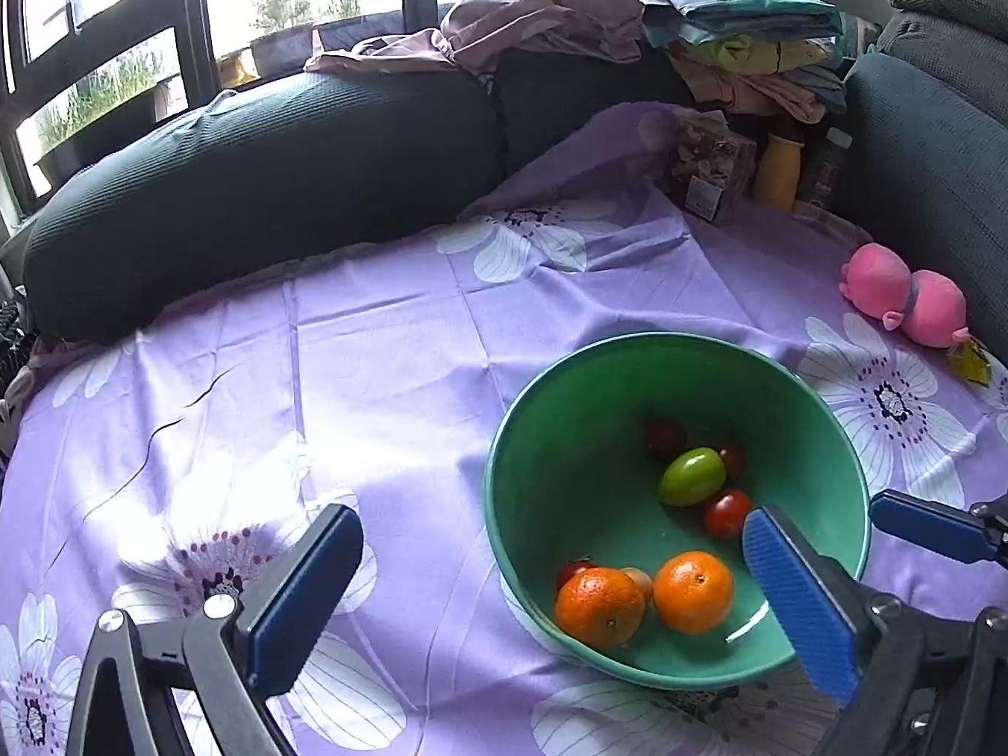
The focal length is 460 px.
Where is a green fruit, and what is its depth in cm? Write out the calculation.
Pixel: (696, 475)
Endpoints: (659, 499), (721, 458)
Size in the image = sqrt((721 - 659)**2 + (499 - 458)**2) = 74 px
Actual size ~ 4.6 cm
Depth = focal length * actual size / size in the image = 460 * 4.6 / 74 = 28.6 cm
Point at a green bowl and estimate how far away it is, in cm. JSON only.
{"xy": [571, 478], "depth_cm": 29.3}
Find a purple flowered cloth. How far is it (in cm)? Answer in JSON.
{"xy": [360, 377], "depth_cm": 35.2}
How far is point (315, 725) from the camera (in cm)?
17.7
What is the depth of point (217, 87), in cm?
70.4
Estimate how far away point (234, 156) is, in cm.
39.2
